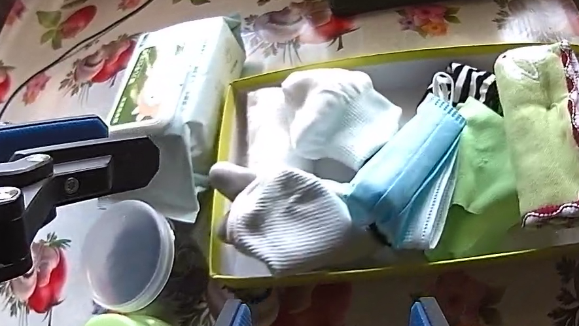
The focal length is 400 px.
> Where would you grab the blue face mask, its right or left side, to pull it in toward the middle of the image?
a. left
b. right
a. left
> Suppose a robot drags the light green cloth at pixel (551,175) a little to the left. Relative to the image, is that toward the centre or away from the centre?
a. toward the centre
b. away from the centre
a. toward the centre
